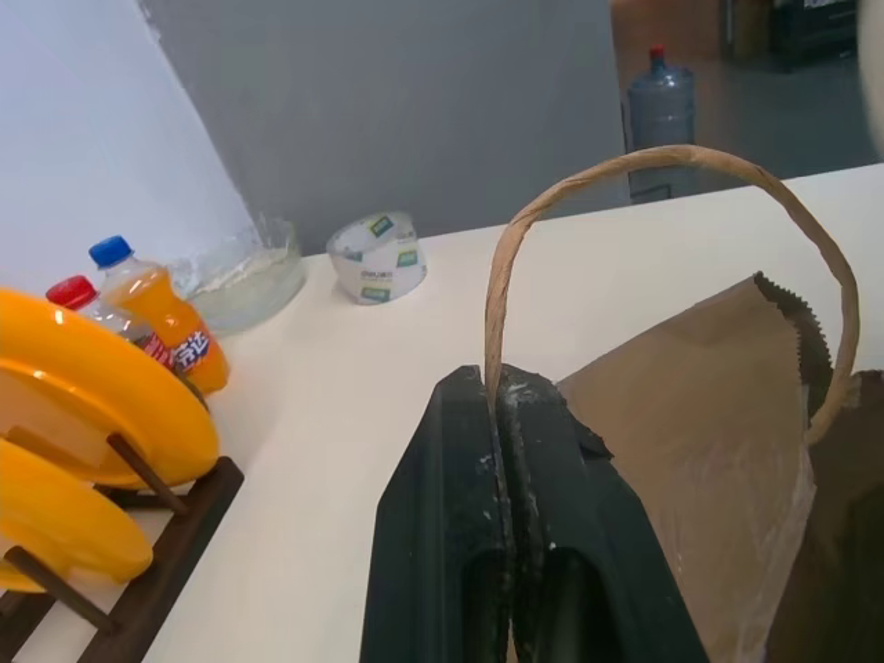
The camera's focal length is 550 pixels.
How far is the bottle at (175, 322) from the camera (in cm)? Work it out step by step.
Real span ≈ 15.4 cm
Opposite edges: (94, 245), (228, 372)
Span in the image = √((228 − 94)² + (372 − 245)²) = 185 px
Distance from the camera = focal length × real span ÷ span in the image = 550 × 15.4 ÷ 185 = 45.8 cm
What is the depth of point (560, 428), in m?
0.072
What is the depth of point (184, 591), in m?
0.330
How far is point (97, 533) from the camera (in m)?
0.272
